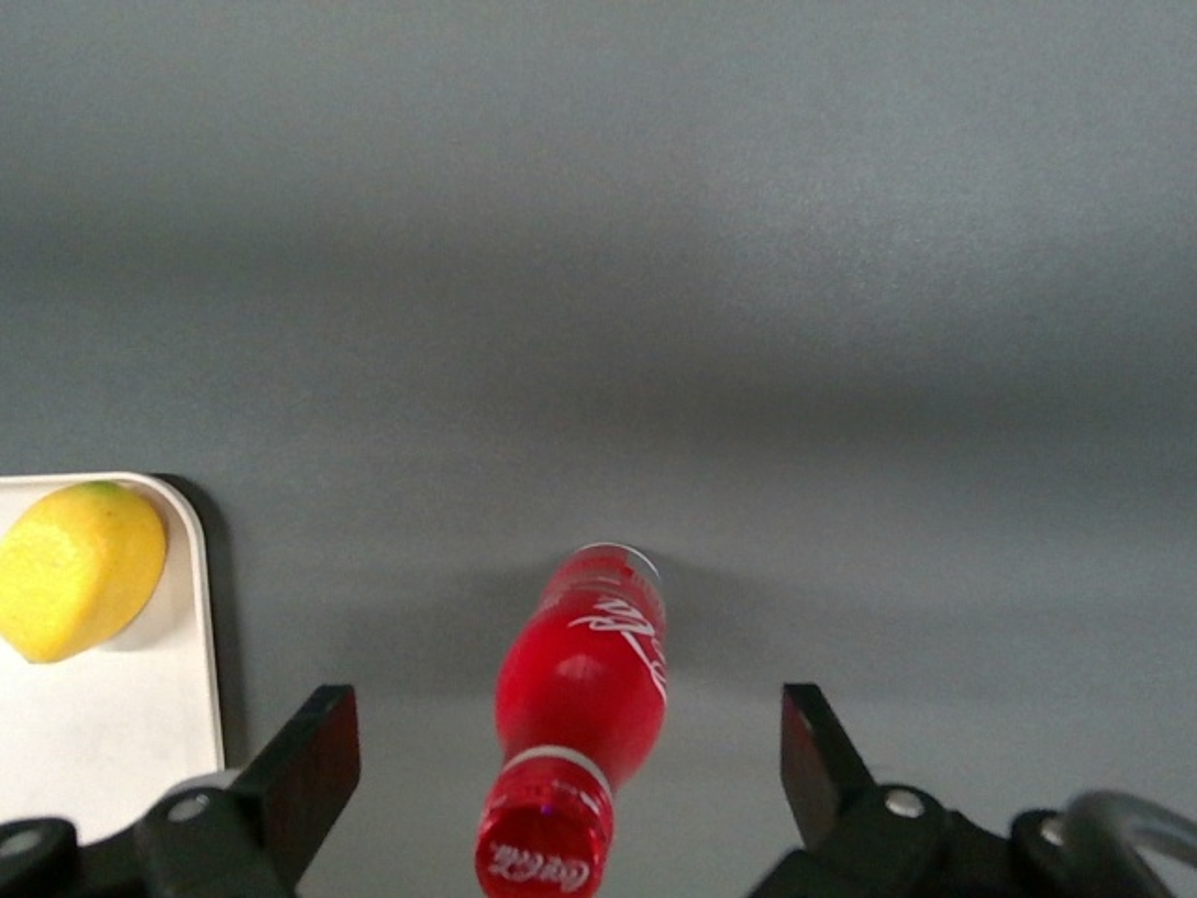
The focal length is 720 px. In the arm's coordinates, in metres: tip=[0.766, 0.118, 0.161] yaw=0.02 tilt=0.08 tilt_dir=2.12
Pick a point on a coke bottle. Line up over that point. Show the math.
Coke bottle: at (576, 691)
Where the gripper would land: (577, 638)
Gap right in the image ≈ 0.001 m
Gap up in the image ≈ -0.009 m
Image right, in the arm's axes = (cos(yaw), sin(yaw)) = (cos(0.02), sin(0.02)) = (1.000, 0.020)
Image up, in the arm's axes = (-sin(yaw), cos(yaw)) = (-0.020, 1.000)
Move = gap right × image right + gap up × image up = 0.001 × (1.000, 0.020) + (-0.009) × (-0.020, 1.000) = (0.001, -0.009) m
Goal = tip + move = (0.766, 0.118) + (0.001, -0.009) = (0.767, 0.109) m
Distance to move = √(0.001² + (-0.009)²) = 0.009 m
Lined up before moving (within 0.02 m)? 0.009 < 0.02, so yes
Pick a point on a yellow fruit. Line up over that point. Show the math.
Yellow fruit: at (75, 567)
Where the gripper would land: (577, 638)
Gap right in the image ≈ -0.204 m
Gap up in the image ≈ 0.003 m
Image right, in the arm's axes = (cos(yaw), sin(yaw)) = (cos(0.02), sin(0.02)) = (1.000, 0.020)
Image up, in the arm's axes = (-sin(yaw), cos(yaw)) = (-0.020, 1.000)
Move = gap right × image right + gap up × image up = -0.204 × (1.000, 0.020) + 0.003 × (-0.020, 1.000) = (-0.204, -0.001) m
Goal = tip + move = (0.766, 0.118) + (-0.204, -0.001) = (0.562, 0.117) m
Distance to move = √((-0.204)² + (-0.001)²) = 0.204 m
Lined up before moving (within 0.02 m)? 0.204 ≥ 0.02, so no
